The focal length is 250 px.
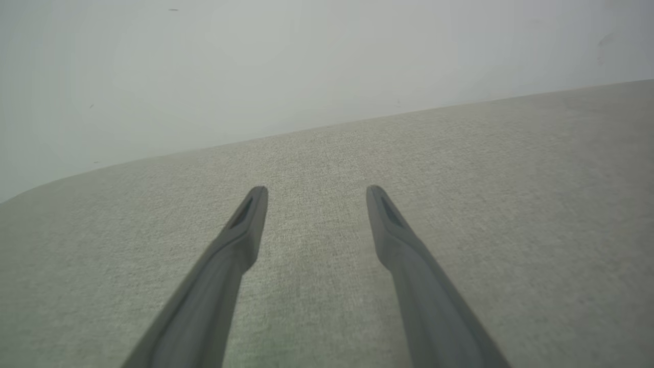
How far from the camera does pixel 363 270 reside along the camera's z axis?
0.139 meters

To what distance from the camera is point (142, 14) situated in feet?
1.251

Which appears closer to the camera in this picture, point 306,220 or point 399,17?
point 306,220

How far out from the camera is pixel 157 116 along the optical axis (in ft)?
1.527

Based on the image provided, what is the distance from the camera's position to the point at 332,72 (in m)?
0.467

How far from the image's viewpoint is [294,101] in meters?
0.485

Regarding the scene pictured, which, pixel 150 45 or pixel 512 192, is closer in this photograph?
pixel 512 192

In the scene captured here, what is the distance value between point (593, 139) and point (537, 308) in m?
0.204

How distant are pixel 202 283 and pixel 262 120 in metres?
0.462

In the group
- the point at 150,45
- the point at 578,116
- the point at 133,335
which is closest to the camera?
the point at 133,335

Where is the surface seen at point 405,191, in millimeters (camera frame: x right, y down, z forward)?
(59, 13, 189)

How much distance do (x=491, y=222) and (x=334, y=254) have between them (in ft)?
0.325

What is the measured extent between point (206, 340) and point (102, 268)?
0.531 feet

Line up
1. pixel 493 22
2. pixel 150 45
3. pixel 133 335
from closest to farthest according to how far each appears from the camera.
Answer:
pixel 133 335, pixel 150 45, pixel 493 22

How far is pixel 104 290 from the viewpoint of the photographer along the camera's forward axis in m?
0.146

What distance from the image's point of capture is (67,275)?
160 mm

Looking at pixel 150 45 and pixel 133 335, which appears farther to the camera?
pixel 150 45

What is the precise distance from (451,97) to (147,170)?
21.70 inches

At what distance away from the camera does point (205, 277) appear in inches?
2.60

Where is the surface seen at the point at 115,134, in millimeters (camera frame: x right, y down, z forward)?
(-414, -78, 474)

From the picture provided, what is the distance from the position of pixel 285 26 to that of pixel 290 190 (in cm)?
33.7

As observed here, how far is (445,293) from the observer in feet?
0.200

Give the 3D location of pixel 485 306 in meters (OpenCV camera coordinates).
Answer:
(0.074, 0.062, 0.115)
